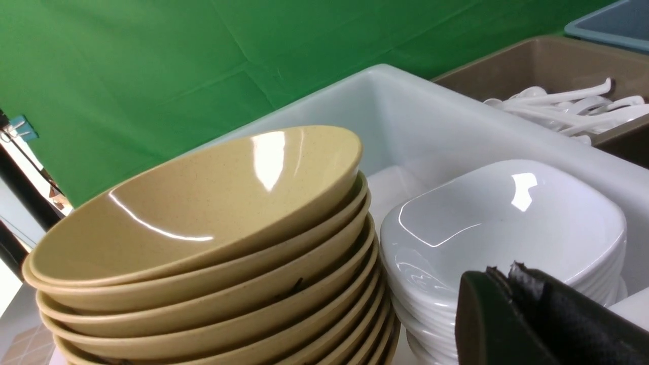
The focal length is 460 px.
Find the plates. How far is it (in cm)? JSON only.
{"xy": [507, 223], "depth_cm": 30.2}
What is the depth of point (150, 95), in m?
0.608
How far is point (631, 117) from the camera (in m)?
0.493
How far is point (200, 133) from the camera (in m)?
0.641
